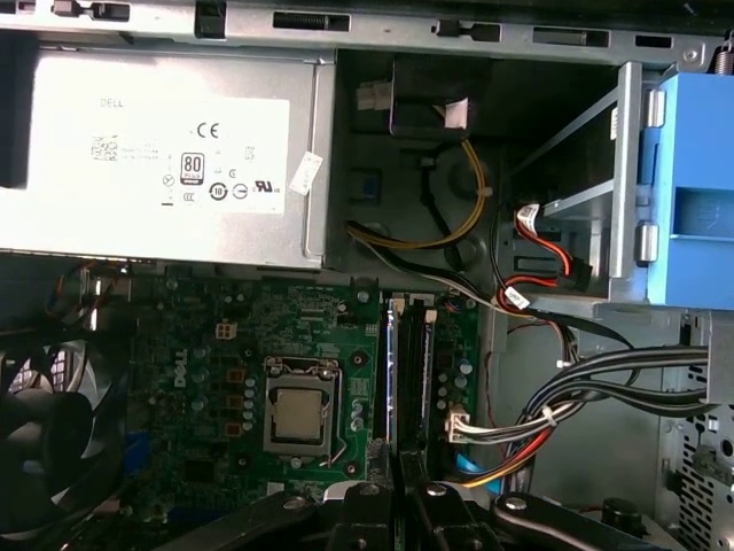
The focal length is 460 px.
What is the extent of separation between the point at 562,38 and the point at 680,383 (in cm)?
27.1

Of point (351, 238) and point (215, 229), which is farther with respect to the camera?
point (351, 238)

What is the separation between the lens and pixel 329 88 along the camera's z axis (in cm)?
16.8

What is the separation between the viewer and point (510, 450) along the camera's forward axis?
0.267 meters

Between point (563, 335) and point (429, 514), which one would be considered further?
point (563, 335)

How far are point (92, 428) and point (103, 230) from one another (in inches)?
4.83

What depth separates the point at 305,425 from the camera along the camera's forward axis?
0.998 ft

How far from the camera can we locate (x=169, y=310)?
31.1 cm

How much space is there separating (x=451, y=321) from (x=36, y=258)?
237 millimetres

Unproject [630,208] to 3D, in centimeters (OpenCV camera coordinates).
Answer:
(9.4, -2.6, 15.9)

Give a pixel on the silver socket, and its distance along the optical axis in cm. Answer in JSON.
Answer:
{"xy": [301, 417], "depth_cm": 30.4}

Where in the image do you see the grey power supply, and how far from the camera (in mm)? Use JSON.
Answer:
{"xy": [162, 150], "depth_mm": 169}

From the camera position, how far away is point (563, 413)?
250 millimetres

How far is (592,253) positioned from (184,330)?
0.939ft

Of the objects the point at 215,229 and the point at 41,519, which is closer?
the point at 215,229

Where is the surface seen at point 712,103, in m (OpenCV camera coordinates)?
(0.120, -0.061, 0.155)

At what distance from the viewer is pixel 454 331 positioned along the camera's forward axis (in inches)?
12.17

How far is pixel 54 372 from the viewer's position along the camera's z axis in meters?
0.208

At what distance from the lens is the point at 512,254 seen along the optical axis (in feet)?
1.030

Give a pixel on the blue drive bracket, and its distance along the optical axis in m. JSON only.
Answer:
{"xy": [694, 195], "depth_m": 0.159}
